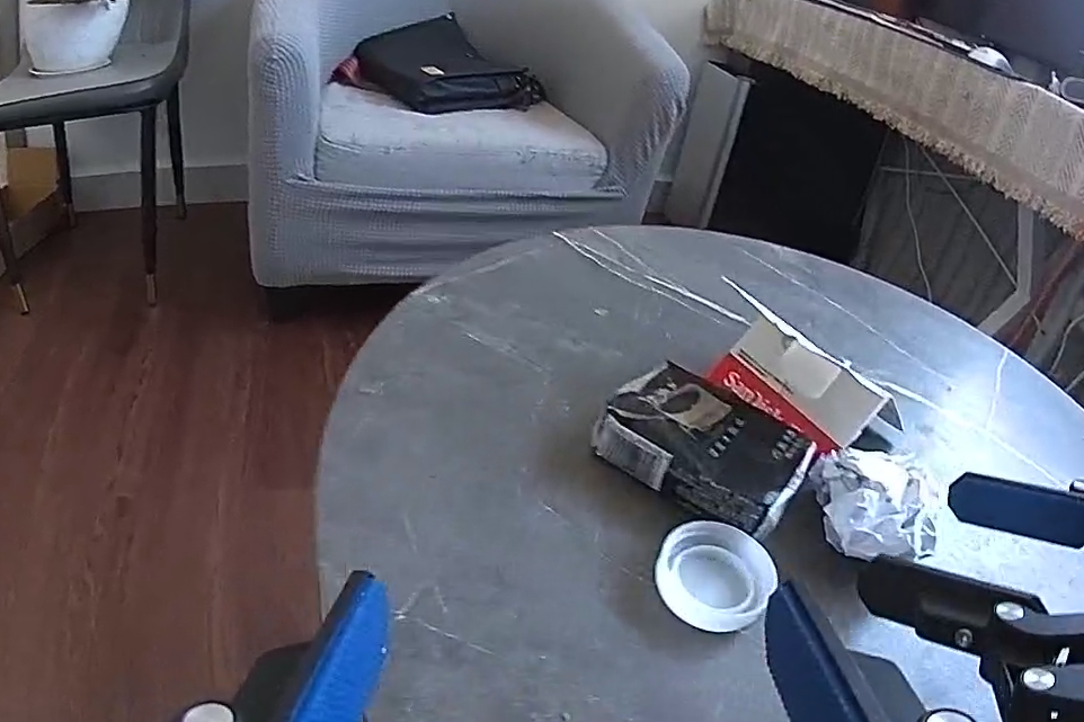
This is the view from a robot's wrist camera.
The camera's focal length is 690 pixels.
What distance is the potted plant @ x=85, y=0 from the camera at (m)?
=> 0.802m
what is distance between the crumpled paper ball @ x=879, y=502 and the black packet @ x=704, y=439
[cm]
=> 7.0cm
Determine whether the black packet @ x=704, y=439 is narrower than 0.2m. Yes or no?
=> yes
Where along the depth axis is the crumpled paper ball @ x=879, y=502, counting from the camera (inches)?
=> 9.2in
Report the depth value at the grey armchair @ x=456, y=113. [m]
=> 1.149m
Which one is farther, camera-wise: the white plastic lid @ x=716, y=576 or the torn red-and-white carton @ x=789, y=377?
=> the torn red-and-white carton
